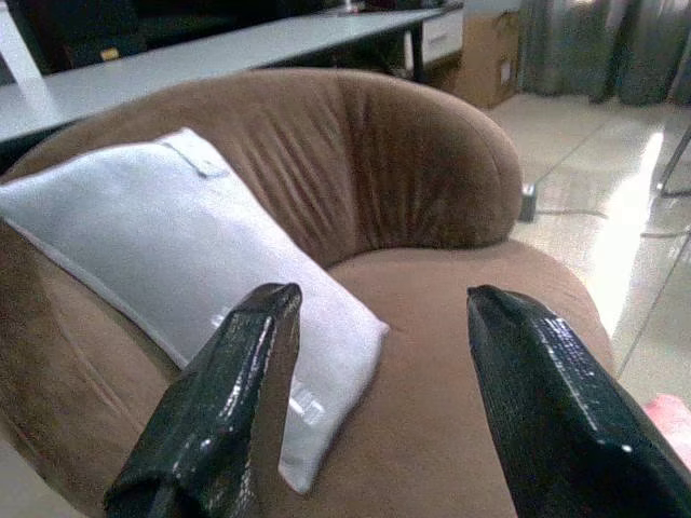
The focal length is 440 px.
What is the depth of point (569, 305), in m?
0.678
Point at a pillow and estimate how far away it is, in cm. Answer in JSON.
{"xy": [154, 223], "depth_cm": 46.3}
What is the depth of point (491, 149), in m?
0.789
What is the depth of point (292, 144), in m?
0.778
